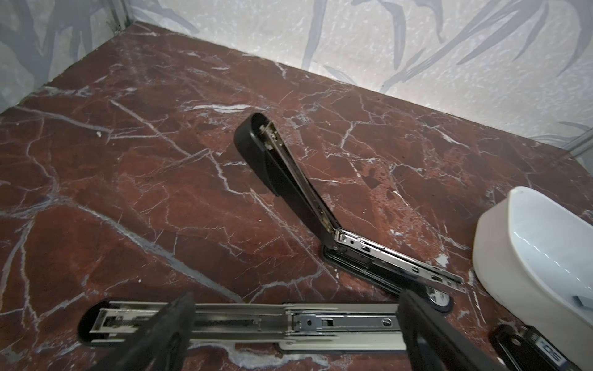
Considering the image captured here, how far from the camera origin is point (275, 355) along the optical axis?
0.574 feet

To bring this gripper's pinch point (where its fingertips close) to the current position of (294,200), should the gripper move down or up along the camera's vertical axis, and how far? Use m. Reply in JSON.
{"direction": "up", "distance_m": 0.038}

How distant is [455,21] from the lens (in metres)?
0.420

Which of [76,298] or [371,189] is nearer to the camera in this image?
[76,298]

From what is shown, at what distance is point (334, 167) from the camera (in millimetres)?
316

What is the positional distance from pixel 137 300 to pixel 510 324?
0.393 metres

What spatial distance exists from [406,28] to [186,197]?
51.4 cm

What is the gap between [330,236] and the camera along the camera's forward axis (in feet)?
0.685

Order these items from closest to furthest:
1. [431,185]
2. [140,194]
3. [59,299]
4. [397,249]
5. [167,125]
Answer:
[59,299], [140,194], [397,249], [167,125], [431,185]

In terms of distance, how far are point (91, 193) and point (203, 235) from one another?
11.9 centimetres

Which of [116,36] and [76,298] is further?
[116,36]

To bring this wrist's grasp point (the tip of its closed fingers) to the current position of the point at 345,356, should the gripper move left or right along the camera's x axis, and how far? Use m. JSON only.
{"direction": "right", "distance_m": 0.045}

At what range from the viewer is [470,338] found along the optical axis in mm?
222

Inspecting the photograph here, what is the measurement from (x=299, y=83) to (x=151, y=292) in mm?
399

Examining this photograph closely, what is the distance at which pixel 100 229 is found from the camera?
194 millimetres

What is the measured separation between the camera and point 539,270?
295mm

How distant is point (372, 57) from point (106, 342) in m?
0.582

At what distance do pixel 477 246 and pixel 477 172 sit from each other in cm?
20.4

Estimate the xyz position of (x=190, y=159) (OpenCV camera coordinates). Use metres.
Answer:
(-0.132, -0.029, 0.261)

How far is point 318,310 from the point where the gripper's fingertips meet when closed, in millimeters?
96

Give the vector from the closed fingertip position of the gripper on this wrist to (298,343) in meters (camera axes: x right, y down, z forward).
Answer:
(0.004, 0.075, 0.081)

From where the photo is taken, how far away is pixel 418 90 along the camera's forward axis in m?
0.521

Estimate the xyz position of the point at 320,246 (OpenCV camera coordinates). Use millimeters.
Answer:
(29, 66, 239)

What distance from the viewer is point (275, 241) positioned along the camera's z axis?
0.228m

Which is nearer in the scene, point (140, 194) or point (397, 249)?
point (140, 194)

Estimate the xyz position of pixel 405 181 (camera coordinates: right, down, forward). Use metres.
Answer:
(0.177, -0.004, 0.336)

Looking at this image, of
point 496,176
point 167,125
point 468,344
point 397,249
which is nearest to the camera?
point 468,344
